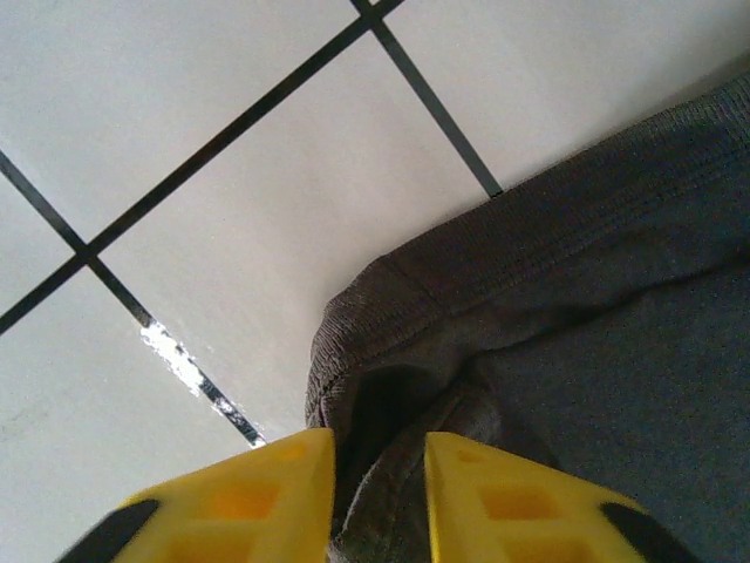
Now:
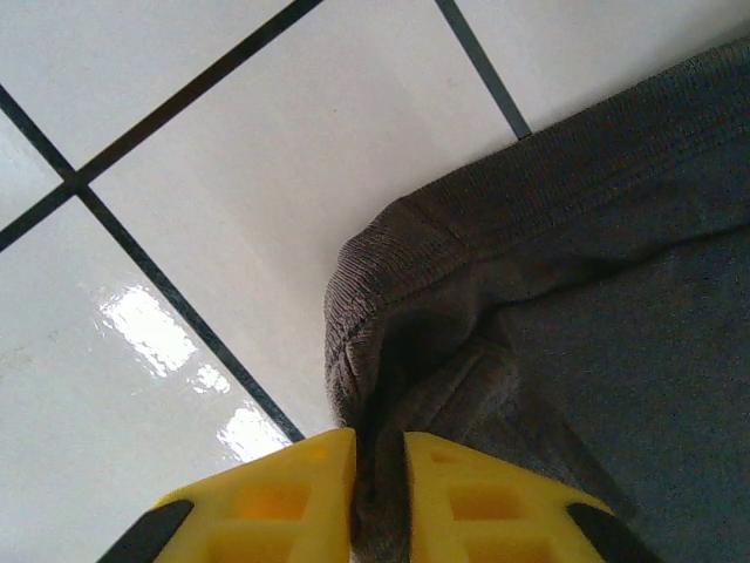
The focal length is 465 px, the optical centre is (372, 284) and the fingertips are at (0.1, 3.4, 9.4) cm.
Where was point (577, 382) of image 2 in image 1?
[560, 422]
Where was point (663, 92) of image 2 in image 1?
[623, 150]
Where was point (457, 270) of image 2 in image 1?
[428, 327]
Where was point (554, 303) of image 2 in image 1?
[532, 348]
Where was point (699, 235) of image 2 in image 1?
[670, 279]
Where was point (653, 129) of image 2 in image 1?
[618, 184]
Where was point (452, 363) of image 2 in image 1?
[434, 406]
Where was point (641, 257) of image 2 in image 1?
[615, 303]
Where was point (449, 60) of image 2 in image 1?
[421, 129]
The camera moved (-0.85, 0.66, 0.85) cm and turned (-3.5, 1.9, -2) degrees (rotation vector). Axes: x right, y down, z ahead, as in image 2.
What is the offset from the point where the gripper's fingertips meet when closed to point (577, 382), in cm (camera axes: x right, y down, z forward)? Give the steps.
Same point in image 1: (560, 422)
Lens distortion: small
With the camera's turn undone = (560, 422) rotated by (3.5, -1.9, 2) degrees = (535, 396)
Disparity in x = 535 - 577 = -42 px
Pixels from centre = 535 - 372 = 163 px
Depth = (focal length * move right - pixels from centre * move ahead) / disparity = (465 * (-0.85) - 163 * 0.85) / (-42) = (-395.25 - 138.55) / (-42) = -533.8 / (-42) = 12.7 cm
Right of the camera = (x - centre x) * depth / focal length = (577 - 372) * 12.7 / 465 = 5.6 cm
Down from the camera = (y - centre y) * depth / focal length = (382 - 284) * 12.7 / 465 = 2.7 cm
Offset = (right, down, depth) - fingertips = (5.6, 2.7, 12.7) - (0.1, 3.4, 9.4) = (5.5, -0.7, 3.3) cm
If I closed now, would that point be between the fingertips? no
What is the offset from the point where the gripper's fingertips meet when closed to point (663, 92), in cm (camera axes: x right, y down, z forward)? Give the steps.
Same point in image 1: (623, 150)
Lens distortion: small
With the camera's turn undone = (623, 150) rotated by (3.5, -1.9, 2) degrees = (613, 130)
Disparity in x = 613 - 663 = -50 px
Pixels from centre = 613 - 372 = 241 px
Depth = (focal length * move right - pixels from centre * move ahead) / disparity = (465 * (-0.85) - 241 * 0.85) / (-50) = (-395.25 - 204.85) / (-50) = -600.1 / (-50) = 12.0 cm
Right of the camera = (x - centre x) * depth / focal length = (663 - 372) * 12.0 / 465 = 7.5 cm
Down from the camera = (y - centre y) * depth / focal length = (92 - 284) * 12.0 / 465 = -5.0 cm
Offset = (right, down, depth) - fingertips = (7.5, -5.0, 12.0) - (0.1, 3.4, 9.4) = (7.4, -8.4, 2.6) cm
If I closed now, would that point be between the fingertips? no
